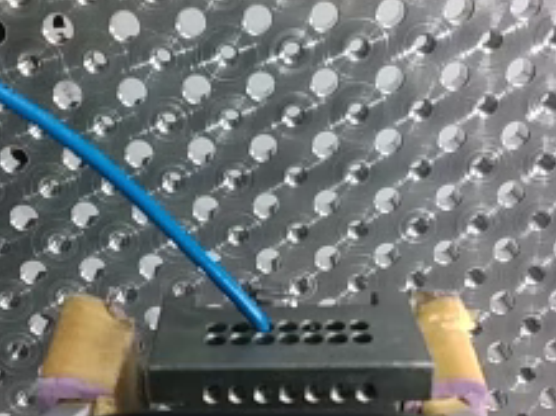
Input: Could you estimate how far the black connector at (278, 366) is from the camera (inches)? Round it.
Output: 4
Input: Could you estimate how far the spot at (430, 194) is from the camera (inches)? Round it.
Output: 10
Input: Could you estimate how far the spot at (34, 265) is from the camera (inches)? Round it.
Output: 10
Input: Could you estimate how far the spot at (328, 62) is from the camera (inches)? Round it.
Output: 10
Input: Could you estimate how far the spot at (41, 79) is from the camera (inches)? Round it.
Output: 10
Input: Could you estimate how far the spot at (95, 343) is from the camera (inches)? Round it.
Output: 4
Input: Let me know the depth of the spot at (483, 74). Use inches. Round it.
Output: 10
